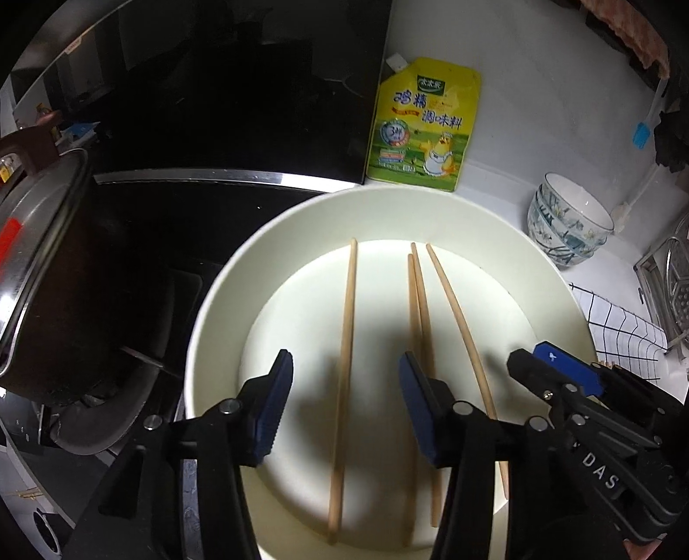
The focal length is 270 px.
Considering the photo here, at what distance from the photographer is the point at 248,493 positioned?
10.9cm

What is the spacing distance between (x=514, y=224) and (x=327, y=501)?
1.300 feet

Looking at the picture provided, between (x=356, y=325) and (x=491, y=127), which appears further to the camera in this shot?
(x=491, y=127)

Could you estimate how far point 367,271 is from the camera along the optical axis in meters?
0.226

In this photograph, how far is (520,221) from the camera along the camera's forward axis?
1.088ft

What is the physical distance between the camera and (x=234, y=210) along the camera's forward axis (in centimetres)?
28.9

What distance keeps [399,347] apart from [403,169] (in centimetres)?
23.4

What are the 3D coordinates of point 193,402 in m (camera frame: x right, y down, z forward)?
(-0.076, 0.060, 0.108)

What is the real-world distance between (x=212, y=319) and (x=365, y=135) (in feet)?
0.770

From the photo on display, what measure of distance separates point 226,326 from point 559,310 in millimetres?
267

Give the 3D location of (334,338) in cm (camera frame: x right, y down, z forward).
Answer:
(-0.7, 4.3, 19.3)

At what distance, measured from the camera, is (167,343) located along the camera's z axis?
0.153 m

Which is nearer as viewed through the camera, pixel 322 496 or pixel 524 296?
pixel 322 496

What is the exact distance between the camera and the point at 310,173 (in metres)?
0.309

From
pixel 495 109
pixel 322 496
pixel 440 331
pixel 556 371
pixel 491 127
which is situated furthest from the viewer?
pixel 491 127

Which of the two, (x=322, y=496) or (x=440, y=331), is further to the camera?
(x=440, y=331)

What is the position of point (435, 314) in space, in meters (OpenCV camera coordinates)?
(0.075, 0.028, 0.210)

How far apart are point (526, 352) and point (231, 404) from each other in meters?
0.153

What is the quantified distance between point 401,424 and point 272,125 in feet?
1.030

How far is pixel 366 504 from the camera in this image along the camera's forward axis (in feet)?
0.426

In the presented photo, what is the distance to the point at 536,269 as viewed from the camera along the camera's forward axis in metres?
0.195

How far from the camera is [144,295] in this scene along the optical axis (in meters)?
0.167

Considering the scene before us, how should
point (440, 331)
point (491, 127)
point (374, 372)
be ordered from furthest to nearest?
point (491, 127)
point (440, 331)
point (374, 372)
